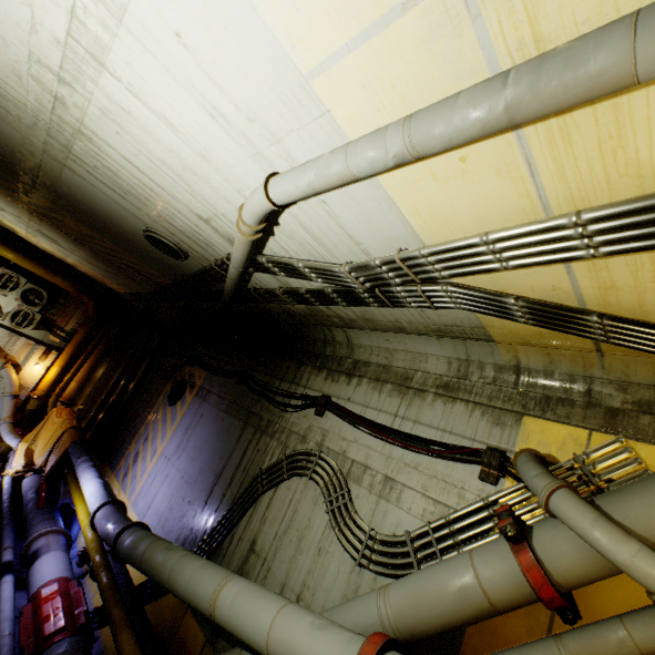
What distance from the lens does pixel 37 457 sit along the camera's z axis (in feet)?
37.6

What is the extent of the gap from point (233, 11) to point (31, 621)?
940cm

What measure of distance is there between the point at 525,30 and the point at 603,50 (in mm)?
400

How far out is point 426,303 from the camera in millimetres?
3974

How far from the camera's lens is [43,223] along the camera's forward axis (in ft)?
30.9

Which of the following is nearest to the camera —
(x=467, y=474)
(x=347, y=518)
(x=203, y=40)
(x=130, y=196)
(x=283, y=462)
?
(x=203, y=40)

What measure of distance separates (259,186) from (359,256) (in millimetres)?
1291

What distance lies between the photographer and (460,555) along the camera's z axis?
3254 millimetres

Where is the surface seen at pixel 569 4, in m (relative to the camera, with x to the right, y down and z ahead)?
(0.99, -1.32, 1.43)

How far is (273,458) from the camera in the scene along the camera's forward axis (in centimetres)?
646

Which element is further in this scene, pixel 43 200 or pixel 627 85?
pixel 43 200

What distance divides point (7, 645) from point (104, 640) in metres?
1.58

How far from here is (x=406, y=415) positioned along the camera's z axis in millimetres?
5127

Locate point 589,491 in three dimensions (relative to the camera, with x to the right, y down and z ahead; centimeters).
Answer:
(250, 157, 335)

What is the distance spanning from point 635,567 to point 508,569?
890 mm

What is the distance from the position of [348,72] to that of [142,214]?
15.5ft

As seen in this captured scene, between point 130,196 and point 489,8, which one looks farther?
point 130,196

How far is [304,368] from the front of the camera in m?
7.22

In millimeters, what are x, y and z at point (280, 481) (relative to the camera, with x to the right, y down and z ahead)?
(-771, 2576, 5964)

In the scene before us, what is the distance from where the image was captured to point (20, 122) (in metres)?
4.65

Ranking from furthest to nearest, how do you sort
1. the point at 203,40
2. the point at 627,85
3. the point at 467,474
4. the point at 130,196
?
the point at 130,196, the point at 467,474, the point at 203,40, the point at 627,85

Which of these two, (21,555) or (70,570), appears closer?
(70,570)

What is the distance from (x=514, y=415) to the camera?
417 cm
